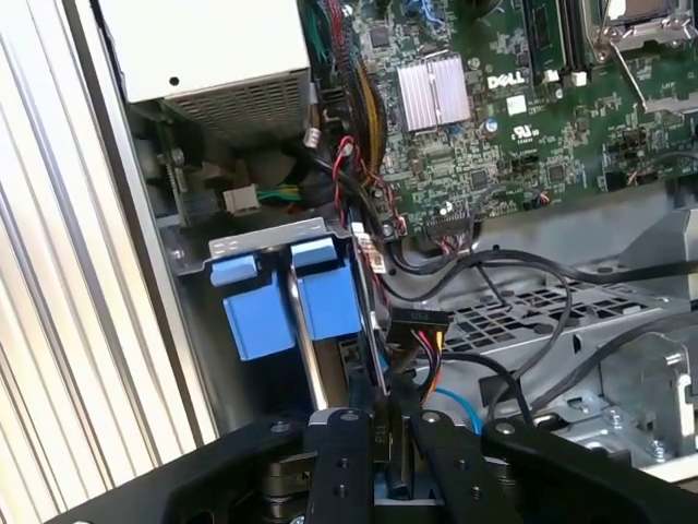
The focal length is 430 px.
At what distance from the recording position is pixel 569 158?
12.23 inches

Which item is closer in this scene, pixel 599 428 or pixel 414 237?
pixel 599 428

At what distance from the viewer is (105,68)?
137 mm

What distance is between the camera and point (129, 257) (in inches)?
12.33

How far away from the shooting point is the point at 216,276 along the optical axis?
0.519 feet

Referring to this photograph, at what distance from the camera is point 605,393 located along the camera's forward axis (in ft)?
0.803

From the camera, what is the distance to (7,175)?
0.296m

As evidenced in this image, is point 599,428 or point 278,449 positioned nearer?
point 278,449

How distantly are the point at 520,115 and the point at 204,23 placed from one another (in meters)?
0.234

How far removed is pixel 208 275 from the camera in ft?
0.541

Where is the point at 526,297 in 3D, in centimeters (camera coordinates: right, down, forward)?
(12.8, 2.2, 31.2)

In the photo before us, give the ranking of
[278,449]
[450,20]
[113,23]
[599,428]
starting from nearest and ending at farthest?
[278,449] → [113,23] → [599,428] → [450,20]

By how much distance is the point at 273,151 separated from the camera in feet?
0.935

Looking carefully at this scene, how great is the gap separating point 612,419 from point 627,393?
16mm

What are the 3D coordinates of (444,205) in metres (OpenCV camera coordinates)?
(0.067, -0.043, 0.305)

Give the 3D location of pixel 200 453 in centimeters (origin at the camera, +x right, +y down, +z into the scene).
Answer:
(-3.3, 4.1, 9.5)

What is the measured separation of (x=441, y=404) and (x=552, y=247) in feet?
0.558

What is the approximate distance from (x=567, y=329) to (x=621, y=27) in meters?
0.217

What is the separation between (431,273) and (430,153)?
0.084 m

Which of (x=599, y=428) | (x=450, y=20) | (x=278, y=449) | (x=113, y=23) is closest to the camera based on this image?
(x=278, y=449)

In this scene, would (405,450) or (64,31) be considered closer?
(405,450)

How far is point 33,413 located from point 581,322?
1.279ft

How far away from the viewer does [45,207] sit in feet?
0.991
